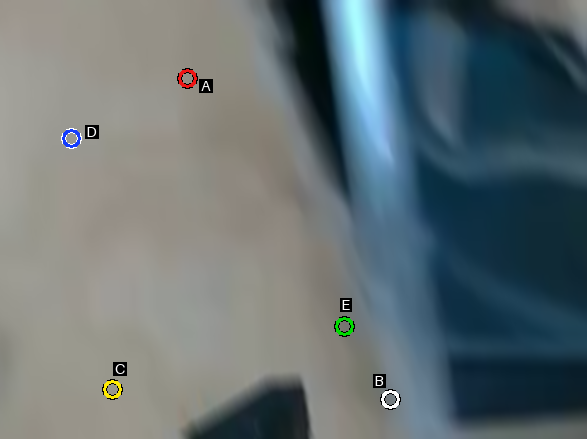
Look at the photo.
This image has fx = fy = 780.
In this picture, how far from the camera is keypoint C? Looks like 19.7 centimeters.
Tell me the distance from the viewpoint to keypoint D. About 25.1 centimeters from the camera.
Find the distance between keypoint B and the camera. Roughly 18.4 centimeters from the viewpoint.
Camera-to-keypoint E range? Looks like 19.8 centimeters.
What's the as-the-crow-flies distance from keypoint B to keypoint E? Around 2.3 centimeters.
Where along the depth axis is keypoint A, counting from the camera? Approximately 26.1 centimeters.
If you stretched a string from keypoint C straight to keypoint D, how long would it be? The distance is about 8.8 centimeters.
